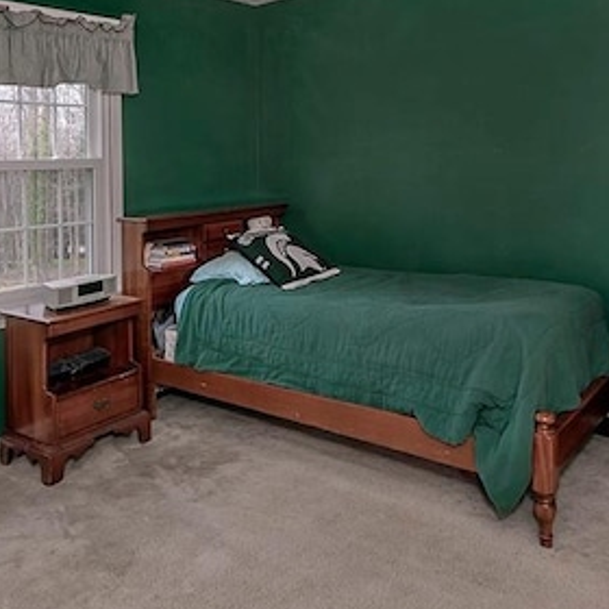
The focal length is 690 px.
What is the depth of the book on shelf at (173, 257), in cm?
384.6
